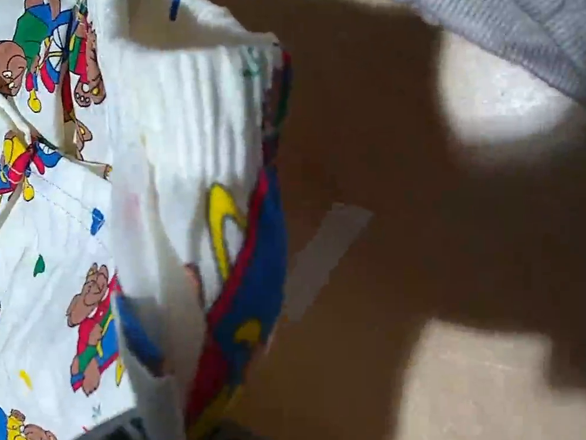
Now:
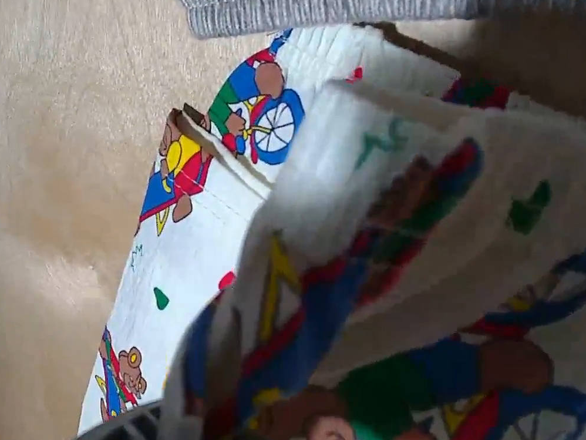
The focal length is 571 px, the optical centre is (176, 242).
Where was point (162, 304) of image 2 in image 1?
out of view
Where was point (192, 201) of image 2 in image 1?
out of view
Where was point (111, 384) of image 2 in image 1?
out of view
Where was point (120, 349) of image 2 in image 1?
out of view
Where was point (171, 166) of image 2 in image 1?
out of view
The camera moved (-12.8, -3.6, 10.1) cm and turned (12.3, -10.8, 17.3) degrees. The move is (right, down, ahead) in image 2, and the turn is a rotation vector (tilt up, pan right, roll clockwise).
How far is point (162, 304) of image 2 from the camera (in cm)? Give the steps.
Same point in image 1: out of view, so can't triangulate
Depth by eye ≈ 22.4 cm
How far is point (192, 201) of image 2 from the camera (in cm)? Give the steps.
Same point in image 1: out of view, so can't triangulate
Depth by eye ≈ 20.0 cm
